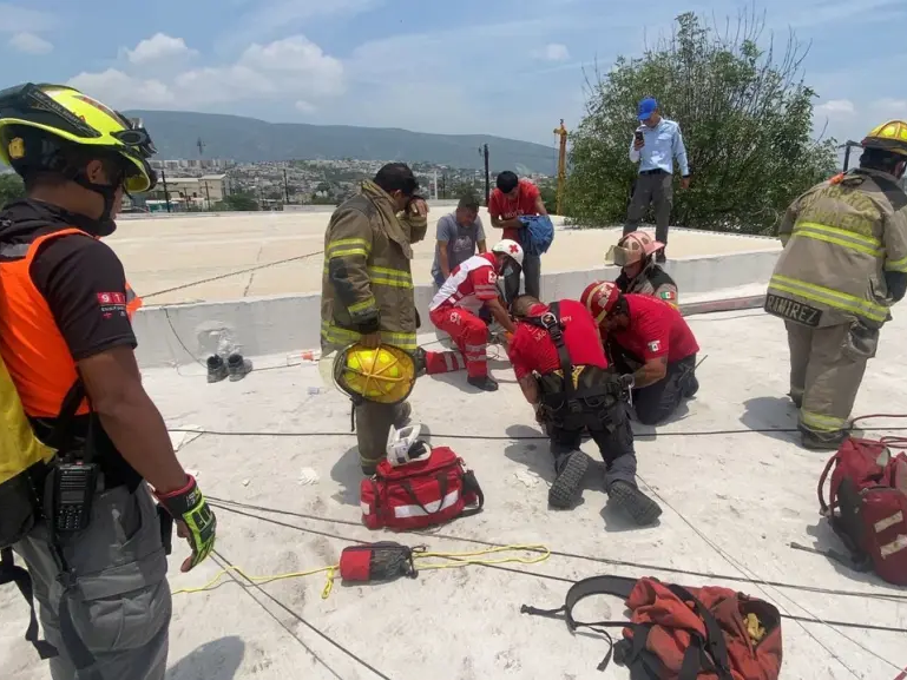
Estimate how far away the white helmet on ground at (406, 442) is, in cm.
305.9
